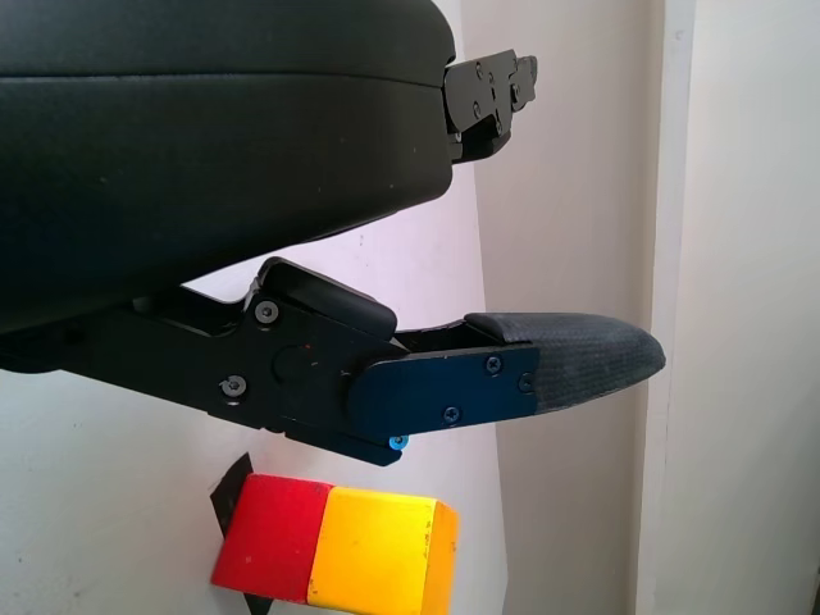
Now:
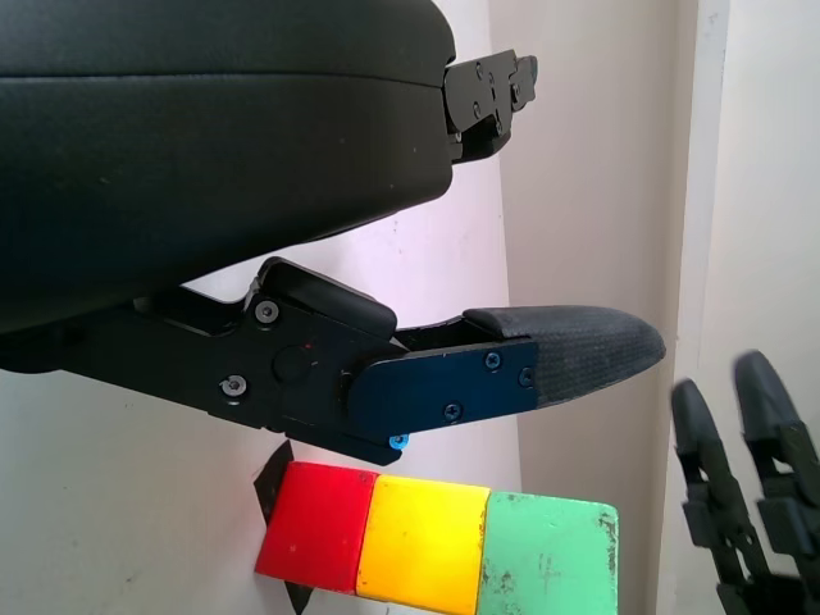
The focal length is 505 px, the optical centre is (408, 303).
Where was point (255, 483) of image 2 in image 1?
[212, 496]
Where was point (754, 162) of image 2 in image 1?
[722, 172]
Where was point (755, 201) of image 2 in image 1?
[725, 211]
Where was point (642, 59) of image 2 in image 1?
[613, 72]
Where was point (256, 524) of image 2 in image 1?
[213, 536]
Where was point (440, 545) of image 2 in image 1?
[388, 555]
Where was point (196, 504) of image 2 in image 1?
[149, 517]
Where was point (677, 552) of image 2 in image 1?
[655, 555]
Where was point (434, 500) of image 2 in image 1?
[385, 511]
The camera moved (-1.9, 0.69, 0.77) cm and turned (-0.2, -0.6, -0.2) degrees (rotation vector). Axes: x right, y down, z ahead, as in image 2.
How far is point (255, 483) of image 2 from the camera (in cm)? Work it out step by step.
Match in image 1: (212, 496)
Lens distortion: small
With the camera's turn undone = (212, 496) rotated by (0.2, 0.6, 0.2) degrees = (218, 493)
Disparity in x = 218 − 255 = -37 px
Pixels from centre = 218 − 408 = -190 px
Depth = (focal length × move right − pixels from centre × move ahead) / disparity = (505 × (-1.9) − (-190) × 0.77) / (-37) = (-959.5 − (-146.3)) / (-37) = -813.2 / (-37) = 22.0 cm
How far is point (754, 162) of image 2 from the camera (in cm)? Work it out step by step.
Match in image 1: (722, 172)
Lens distortion: small
With the camera's turn undone = (722, 172) rotated by (0.2, 0.6, 0.2) degrees = (730, 170)
Disparity in x = 730 − 754 = -24 px
Pixels from centre = 730 − 408 = 322 px
Depth = (focal length × move right − pixels from centre × move ahead) / disparity = (505 × (-1.9) − 322 × 0.77) / (-24) = (-959.5 − 247.94) / (-24) = -1207.44 / (-24) = 50.3 cm
